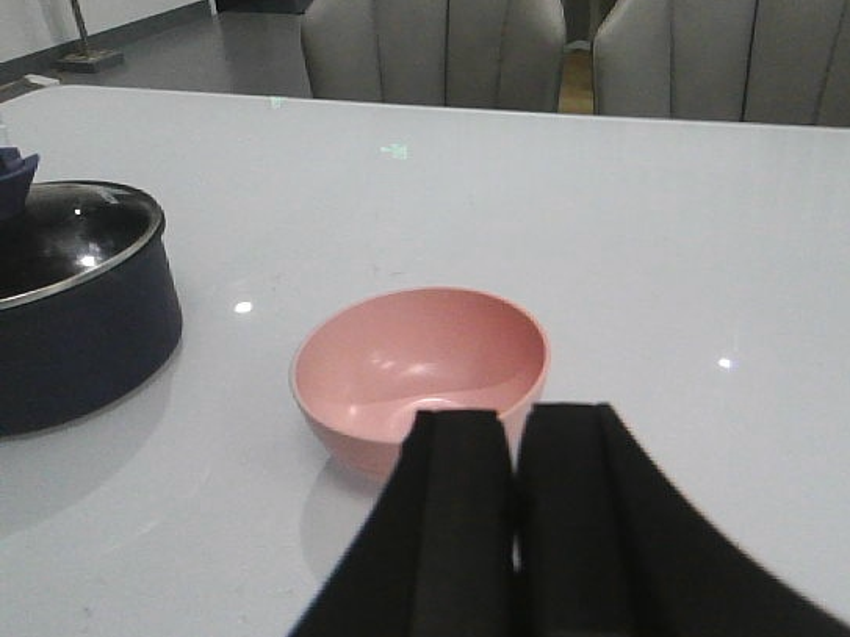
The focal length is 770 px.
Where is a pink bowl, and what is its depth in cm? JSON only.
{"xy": [401, 354], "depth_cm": 45.2}
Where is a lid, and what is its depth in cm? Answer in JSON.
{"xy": [79, 229], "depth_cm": 49.1}
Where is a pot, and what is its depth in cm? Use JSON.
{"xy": [88, 296], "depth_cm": 43.1}
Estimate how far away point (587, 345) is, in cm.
50.9
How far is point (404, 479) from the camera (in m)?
0.093
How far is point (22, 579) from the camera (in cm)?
35.8
